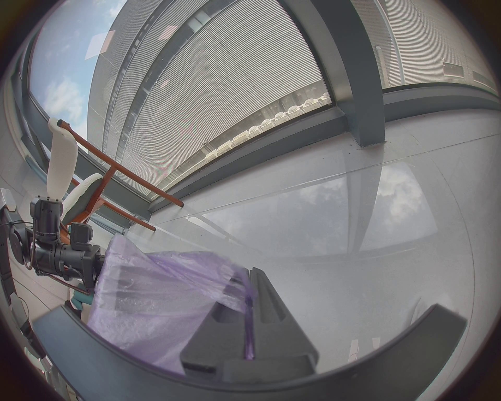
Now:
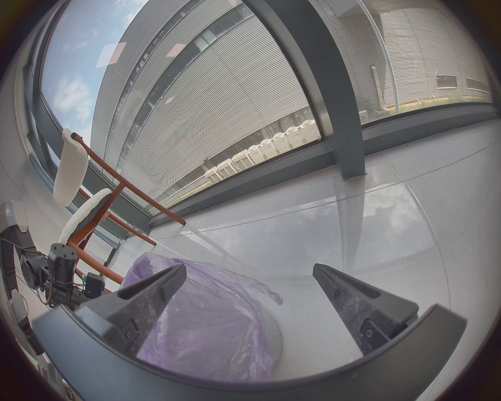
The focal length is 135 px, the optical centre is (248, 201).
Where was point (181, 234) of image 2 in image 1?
[180, 217]
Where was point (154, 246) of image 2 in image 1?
[154, 231]
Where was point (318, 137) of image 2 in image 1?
[328, 103]
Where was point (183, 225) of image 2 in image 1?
[181, 207]
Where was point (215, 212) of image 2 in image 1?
[213, 190]
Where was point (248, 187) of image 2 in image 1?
[249, 160]
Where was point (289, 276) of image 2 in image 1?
[299, 259]
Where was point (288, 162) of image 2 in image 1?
[294, 130]
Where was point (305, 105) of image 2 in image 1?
[311, 66]
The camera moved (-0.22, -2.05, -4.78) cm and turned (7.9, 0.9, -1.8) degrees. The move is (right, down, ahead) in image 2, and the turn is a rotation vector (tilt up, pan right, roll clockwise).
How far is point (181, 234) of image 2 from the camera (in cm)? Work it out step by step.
In image 1: (180, 217)
Lens distortion: too large to triangulate
Estimated depth ≈ 64.7 cm
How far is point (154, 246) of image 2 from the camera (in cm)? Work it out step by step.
In image 1: (154, 231)
Lens distortion: too large to triangulate
Estimated depth ≈ 78.7 cm
